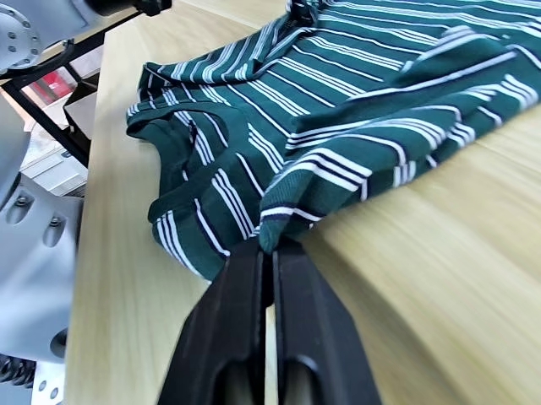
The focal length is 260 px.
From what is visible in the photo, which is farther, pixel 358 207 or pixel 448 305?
pixel 358 207

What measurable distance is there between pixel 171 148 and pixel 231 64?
0.396ft

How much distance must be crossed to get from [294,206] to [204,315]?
0.168ft

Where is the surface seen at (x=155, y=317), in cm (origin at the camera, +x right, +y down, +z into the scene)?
(-5.2, 4.5, 11.7)

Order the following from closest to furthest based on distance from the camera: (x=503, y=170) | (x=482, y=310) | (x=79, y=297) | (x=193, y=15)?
1. (x=482, y=310)
2. (x=503, y=170)
3. (x=79, y=297)
4. (x=193, y=15)

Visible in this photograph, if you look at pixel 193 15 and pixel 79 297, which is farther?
pixel 193 15

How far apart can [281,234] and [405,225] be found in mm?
55

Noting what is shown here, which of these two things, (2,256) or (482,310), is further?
(2,256)

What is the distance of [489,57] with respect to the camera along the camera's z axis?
13.8cm

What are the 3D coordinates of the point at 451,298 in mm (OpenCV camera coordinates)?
(63, 28, 89)

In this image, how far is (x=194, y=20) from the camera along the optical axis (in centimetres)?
46.8

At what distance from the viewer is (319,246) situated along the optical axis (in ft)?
0.381

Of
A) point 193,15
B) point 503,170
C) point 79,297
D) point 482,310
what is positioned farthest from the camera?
point 193,15

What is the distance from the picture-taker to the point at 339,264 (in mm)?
109

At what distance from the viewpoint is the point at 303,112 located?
17.7 centimetres

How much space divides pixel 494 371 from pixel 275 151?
0.444 feet

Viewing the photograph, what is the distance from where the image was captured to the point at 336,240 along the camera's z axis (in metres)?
0.115

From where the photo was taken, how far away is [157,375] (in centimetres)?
10.1

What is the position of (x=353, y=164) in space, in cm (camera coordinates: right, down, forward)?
(3.4, -2.2, 10.4)

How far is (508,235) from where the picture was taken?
0.094 metres

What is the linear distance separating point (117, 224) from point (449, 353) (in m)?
0.184

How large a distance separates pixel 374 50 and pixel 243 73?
4.36 inches

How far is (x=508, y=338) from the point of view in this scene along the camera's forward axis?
0.256ft
